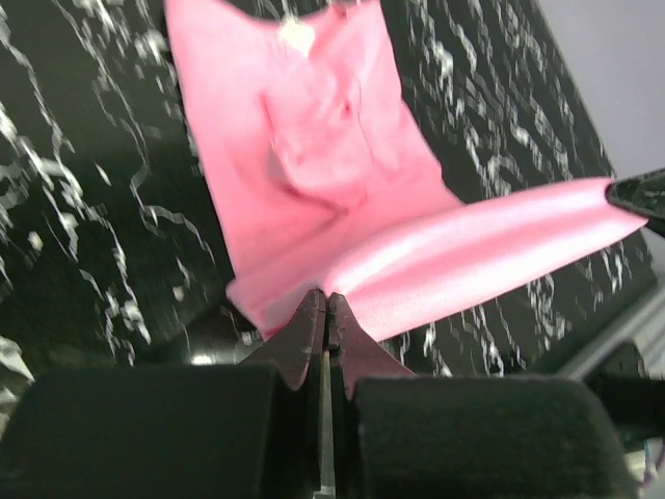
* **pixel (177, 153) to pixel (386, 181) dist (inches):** 7.1
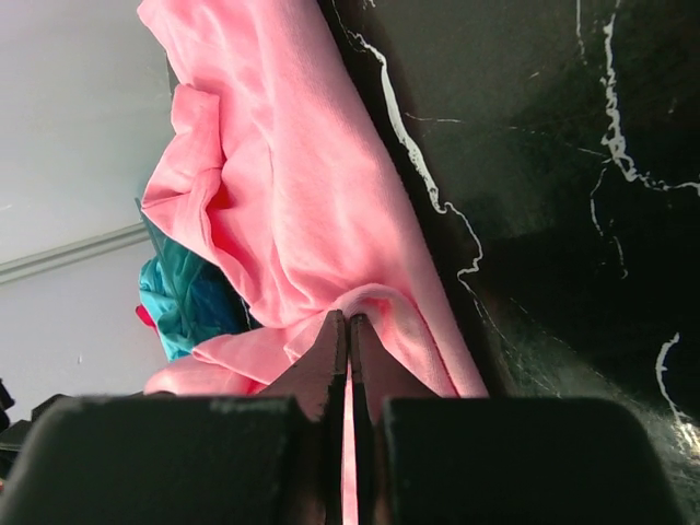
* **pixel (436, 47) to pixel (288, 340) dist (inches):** 5.4
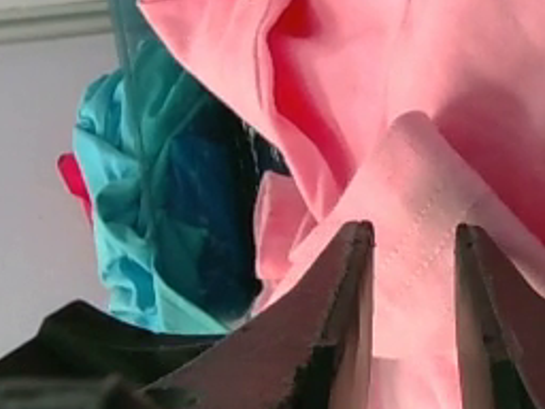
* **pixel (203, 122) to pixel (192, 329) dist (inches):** 6.6
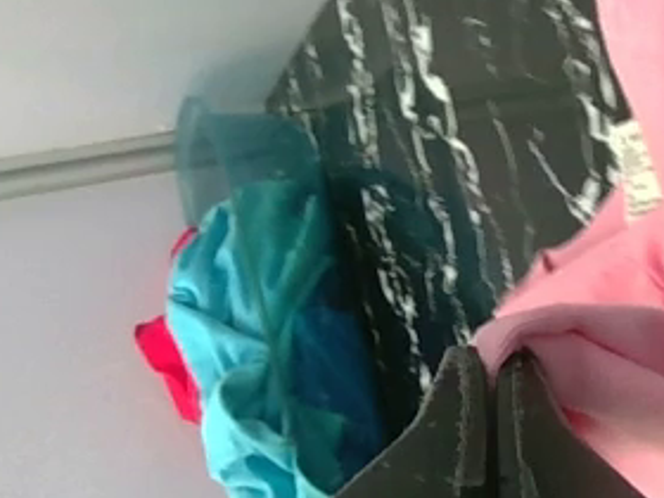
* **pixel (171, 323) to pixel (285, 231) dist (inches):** 4.2
